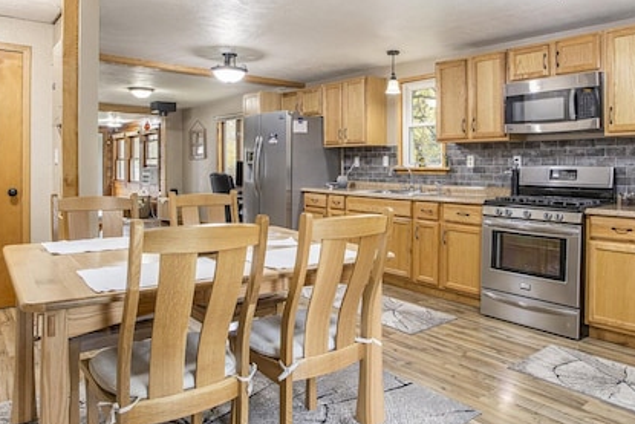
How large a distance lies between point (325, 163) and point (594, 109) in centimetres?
326

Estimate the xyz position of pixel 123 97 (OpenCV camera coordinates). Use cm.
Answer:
(-334, -200, 859)

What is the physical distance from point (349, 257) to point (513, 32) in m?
2.99

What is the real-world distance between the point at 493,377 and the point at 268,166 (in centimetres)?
396

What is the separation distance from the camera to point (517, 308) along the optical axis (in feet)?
12.1

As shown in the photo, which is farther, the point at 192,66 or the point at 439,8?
the point at 192,66

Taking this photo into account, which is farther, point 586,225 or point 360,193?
point 360,193

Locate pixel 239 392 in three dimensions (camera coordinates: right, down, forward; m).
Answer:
(-0.27, 0.62, 1.79)

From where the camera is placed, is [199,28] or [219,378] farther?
[199,28]

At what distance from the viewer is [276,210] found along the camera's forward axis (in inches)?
236

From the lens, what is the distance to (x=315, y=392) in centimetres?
248

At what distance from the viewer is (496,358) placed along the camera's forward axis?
9.98 ft

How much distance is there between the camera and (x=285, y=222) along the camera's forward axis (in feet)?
19.4

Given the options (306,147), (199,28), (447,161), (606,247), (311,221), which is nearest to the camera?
(311,221)

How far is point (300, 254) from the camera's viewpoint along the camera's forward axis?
174cm

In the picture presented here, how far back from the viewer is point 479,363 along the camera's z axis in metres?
2.98

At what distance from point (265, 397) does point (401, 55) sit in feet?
12.3

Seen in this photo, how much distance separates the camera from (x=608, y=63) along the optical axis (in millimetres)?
3443

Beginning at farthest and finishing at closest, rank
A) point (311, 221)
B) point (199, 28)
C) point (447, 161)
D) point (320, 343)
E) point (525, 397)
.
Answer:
1. point (447, 161)
2. point (199, 28)
3. point (525, 397)
4. point (320, 343)
5. point (311, 221)

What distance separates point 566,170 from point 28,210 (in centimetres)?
441

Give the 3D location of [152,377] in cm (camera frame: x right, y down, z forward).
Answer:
(-51, 51, 162)

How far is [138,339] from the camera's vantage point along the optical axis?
2145 millimetres

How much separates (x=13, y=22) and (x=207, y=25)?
5.00 feet
